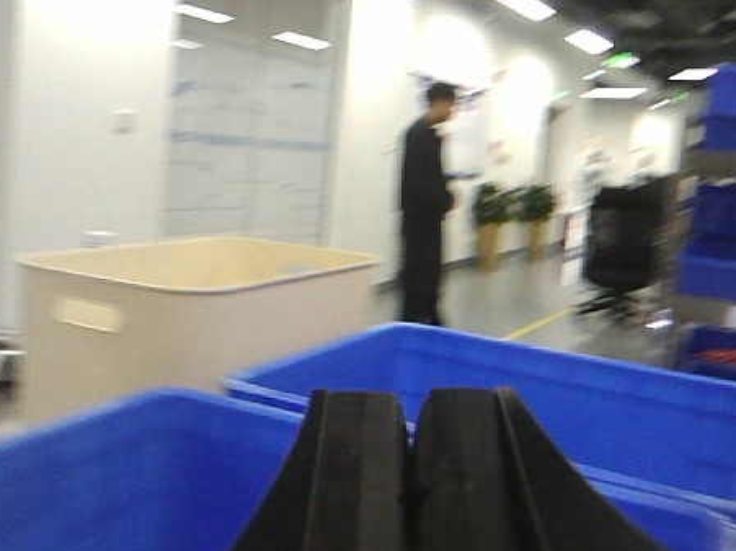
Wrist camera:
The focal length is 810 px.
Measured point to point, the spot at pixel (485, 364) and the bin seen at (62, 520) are 47.7 centimetres apart.
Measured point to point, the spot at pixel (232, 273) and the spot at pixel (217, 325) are 37.2 centimetres apart.
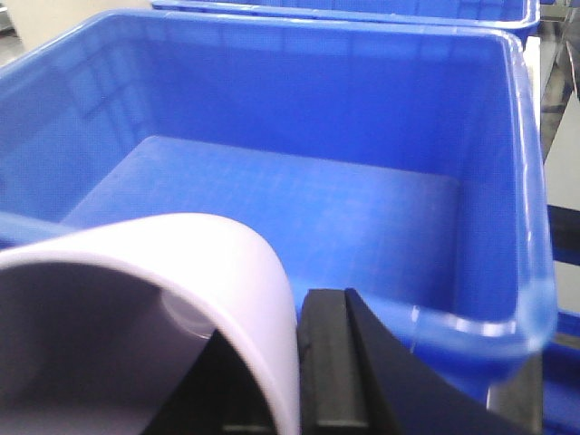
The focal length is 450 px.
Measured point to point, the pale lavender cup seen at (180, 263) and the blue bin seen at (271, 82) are 41.1 centimetres apart.
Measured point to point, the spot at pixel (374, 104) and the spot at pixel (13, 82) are 33.1 centimetres apart.
